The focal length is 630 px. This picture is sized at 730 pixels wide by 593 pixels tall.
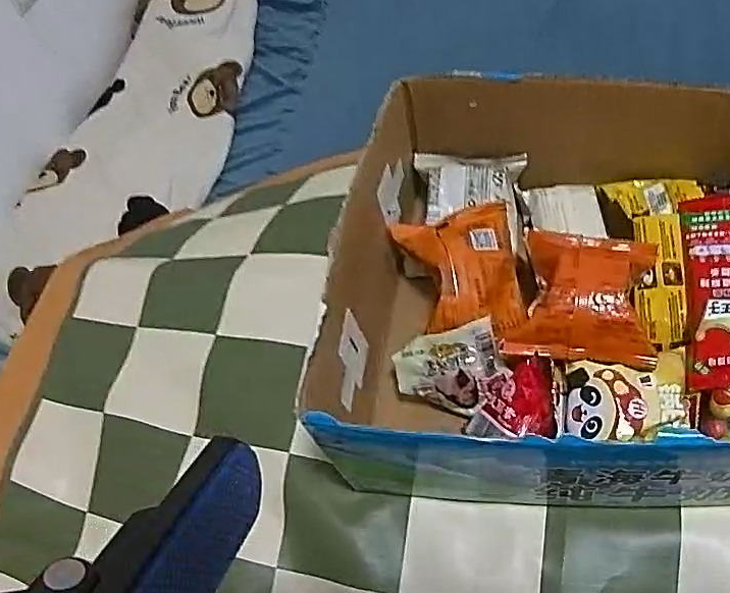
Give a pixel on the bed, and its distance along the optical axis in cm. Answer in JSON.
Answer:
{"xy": [538, 16], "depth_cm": 116.5}

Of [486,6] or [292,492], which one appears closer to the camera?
[292,492]

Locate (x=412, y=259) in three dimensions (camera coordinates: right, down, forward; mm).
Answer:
(32, -25, 428)

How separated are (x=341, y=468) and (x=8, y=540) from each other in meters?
0.28

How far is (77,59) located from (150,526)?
4.489 feet

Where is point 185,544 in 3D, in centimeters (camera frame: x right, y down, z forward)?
(-3.0, 3.8, 9.1)

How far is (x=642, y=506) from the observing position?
0.32 metres

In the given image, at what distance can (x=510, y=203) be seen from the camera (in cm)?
42.1

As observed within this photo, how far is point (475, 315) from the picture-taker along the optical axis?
0.38 m

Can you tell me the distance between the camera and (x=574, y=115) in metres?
0.40

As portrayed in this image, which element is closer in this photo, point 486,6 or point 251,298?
point 251,298

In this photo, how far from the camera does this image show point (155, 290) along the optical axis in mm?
479

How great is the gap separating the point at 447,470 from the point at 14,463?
0.34 metres

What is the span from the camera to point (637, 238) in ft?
1.23

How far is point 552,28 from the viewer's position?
1137 mm

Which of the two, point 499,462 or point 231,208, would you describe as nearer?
point 499,462

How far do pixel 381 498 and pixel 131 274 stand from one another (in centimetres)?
28.0

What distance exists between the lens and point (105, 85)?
1.28m
